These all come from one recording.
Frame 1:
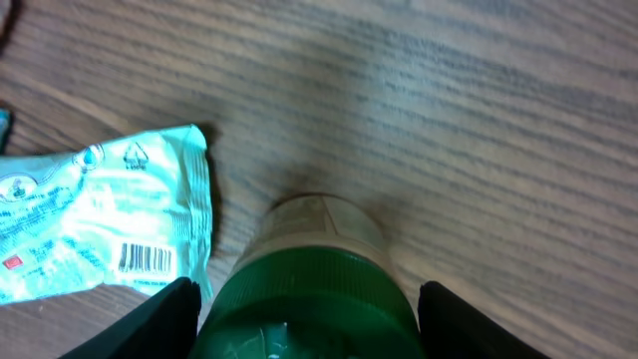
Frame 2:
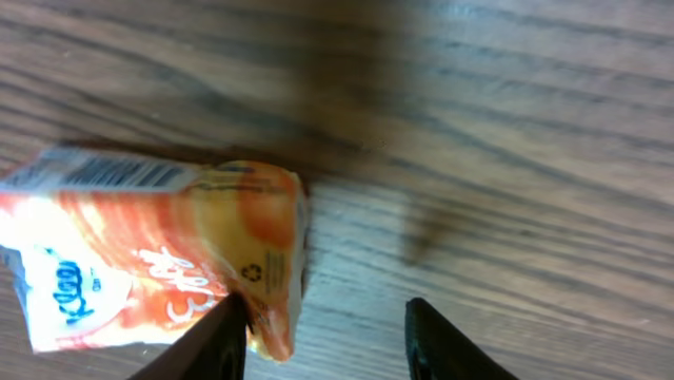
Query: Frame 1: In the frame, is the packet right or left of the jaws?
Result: Left
